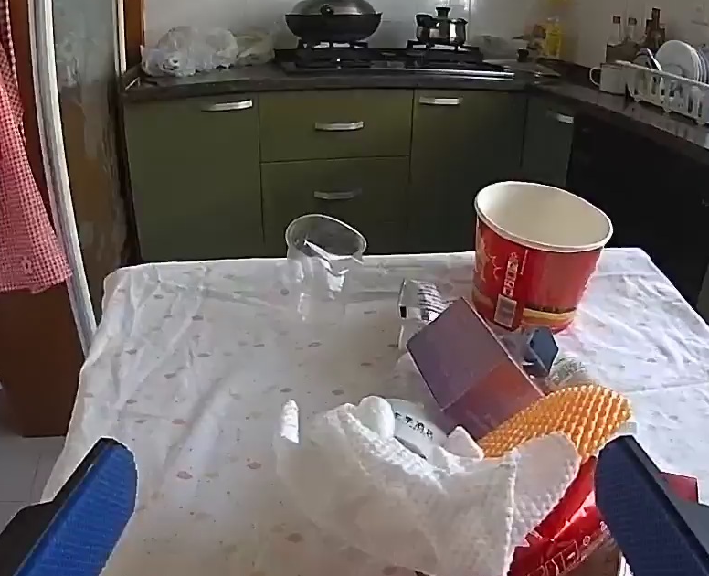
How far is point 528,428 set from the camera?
0.963 feet

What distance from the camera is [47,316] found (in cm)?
107.7

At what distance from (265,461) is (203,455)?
0.04m

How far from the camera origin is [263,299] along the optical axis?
1.794ft

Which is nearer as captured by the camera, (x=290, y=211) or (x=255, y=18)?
(x=290, y=211)

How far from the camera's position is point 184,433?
1.267 ft

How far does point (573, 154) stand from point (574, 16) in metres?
0.93

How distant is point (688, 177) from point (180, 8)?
1747 millimetres

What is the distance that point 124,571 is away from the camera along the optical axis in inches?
10.95

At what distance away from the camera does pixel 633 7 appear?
168.4 centimetres

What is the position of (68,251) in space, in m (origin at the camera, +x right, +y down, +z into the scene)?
(-0.566, -0.072, 1.008)

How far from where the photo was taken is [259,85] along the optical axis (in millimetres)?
1526

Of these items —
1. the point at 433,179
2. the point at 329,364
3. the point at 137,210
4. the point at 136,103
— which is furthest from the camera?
the point at 433,179

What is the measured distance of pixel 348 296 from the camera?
1.840 feet

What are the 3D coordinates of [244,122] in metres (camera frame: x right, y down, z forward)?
(-0.320, -0.480, 1.567)

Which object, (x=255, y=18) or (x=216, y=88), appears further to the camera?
(x=255, y=18)

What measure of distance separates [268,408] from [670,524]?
1.205 feet

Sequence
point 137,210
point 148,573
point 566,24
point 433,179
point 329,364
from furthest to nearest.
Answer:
1. point 566,24
2. point 433,179
3. point 137,210
4. point 329,364
5. point 148,573

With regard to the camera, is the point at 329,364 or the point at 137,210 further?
the point at 137,210

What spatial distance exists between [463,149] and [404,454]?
163.6 cm

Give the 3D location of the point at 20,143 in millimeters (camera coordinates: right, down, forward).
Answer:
(-614, -267, 879)

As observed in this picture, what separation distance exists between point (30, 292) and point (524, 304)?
1000 mm

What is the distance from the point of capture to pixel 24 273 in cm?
96.4
